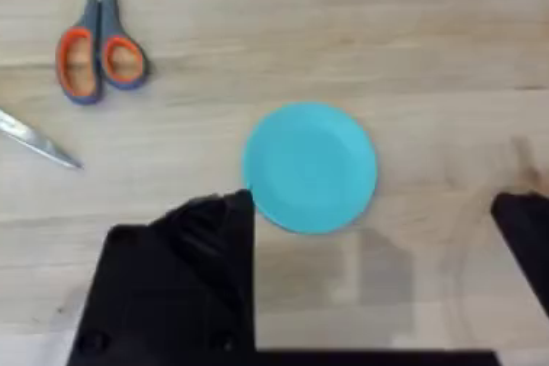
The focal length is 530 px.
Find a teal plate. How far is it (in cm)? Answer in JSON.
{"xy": [311, 160], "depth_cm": 45.4}
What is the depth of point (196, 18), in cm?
48.5
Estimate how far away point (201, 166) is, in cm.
45.3
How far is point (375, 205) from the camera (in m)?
0.454
